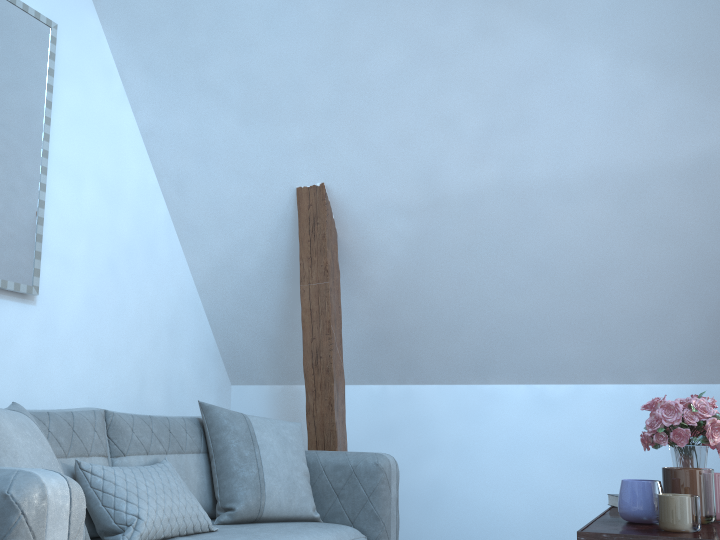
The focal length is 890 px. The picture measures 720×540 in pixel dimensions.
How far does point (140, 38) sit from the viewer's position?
412 cm

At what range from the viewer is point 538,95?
3752 mm

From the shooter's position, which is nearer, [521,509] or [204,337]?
[521,509]

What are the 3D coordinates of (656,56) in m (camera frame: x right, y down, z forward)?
(1.16, -0.83, 3.55)

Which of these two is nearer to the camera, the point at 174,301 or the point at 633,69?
the point at 633,69

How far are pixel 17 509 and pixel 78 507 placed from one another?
18 cm

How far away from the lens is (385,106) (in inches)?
156

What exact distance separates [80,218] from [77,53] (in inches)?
29.5

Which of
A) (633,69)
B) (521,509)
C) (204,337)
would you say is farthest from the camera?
(204,337)

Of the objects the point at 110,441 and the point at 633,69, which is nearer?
the point at 110,441

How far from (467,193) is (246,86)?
113cm

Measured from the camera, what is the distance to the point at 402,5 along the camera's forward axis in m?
3.71

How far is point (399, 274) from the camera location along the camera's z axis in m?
4.41

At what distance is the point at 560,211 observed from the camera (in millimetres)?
3996

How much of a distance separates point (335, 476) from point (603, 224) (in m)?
1.61

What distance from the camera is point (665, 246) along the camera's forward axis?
3949mm

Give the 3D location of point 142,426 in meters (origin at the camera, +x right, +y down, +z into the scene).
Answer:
(-0.80, 0.58, 3.22)

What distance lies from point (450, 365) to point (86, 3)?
250cm

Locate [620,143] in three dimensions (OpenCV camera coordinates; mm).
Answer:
(1082, -526, 3763)

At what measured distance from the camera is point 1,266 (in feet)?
11.1

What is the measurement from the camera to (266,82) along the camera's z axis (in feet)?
13.3

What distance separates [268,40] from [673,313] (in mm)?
2205

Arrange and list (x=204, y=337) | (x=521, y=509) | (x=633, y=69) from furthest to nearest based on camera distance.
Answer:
(x=204, y=337), (x=521, y=509), (x=633, y=69)
